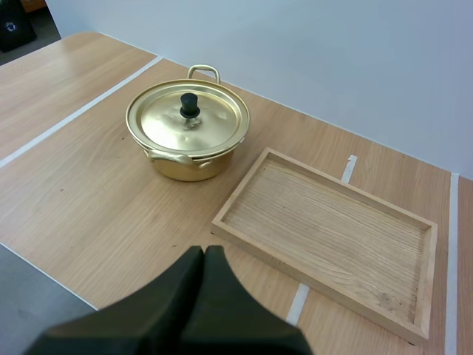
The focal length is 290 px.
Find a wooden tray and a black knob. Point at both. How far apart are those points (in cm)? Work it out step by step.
Wooden tray: at (325, 222), depth ≈ 38.5 cm
Black knob: at (190, 103), depth ≈ 37.7 cm
Difference across the image ≈ 24.0 cm
Depth difference = 38.5 - 37.7 = 0.8 cm
Total distance = sqrt(difference across the image^2 + depth difference^2) = sqrt(24.0^2 + 0.8^2) = 24.0 cm
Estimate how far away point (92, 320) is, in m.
0.054
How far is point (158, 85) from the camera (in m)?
0.434
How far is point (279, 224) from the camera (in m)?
0.377
